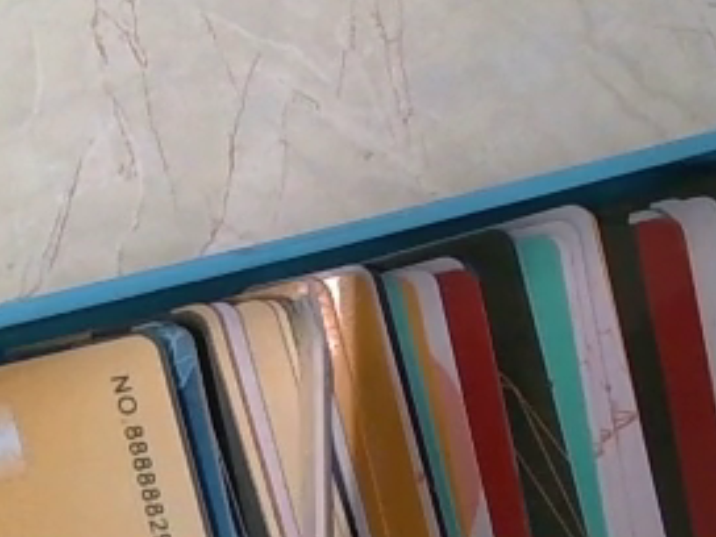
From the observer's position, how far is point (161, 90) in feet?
0.56

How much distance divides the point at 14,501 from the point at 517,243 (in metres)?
0.08

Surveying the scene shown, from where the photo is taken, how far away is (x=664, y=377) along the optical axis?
0.16 m

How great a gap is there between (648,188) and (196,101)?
7.3cm

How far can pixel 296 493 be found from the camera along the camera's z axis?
14.8 centimetres

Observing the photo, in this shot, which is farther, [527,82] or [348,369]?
[527,82]

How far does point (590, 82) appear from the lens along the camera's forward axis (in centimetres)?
18.8

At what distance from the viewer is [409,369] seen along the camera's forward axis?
0.502 feet

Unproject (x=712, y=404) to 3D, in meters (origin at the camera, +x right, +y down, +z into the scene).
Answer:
(0.055, 0.022, 0.163)

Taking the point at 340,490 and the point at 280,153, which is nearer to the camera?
the point at 340,490

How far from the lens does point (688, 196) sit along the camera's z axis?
0.16m

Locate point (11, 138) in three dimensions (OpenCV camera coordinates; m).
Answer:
(-0.055, -0.020, 0.167)

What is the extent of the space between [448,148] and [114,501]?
3.27 inches

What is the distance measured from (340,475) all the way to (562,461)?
3.5 centimetres

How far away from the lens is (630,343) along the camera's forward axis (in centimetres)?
16.0

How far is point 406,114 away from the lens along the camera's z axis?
0.18 m

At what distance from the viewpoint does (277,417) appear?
148 millimetres

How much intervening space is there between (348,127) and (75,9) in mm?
48

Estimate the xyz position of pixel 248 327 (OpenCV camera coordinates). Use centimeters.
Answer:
(-1.6, 0.9, 14.8)

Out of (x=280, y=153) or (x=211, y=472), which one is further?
(x=280, y=153)

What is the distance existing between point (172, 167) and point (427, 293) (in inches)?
1.92
